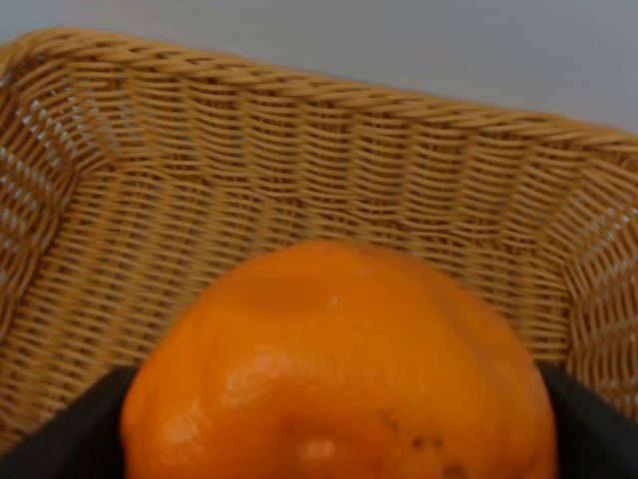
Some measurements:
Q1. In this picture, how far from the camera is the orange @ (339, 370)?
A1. Approx. 0.080 m

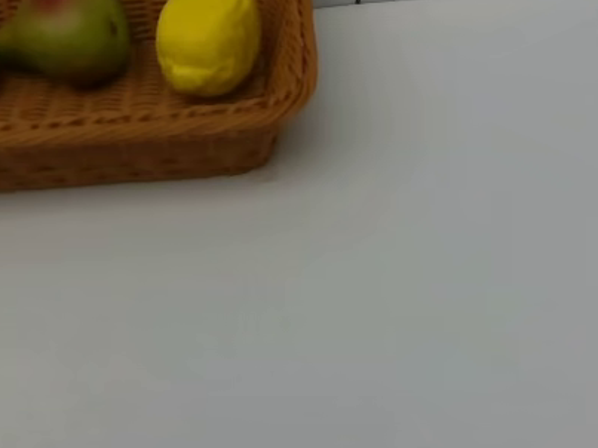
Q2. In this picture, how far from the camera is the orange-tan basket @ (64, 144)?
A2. Approx. 0.497 m

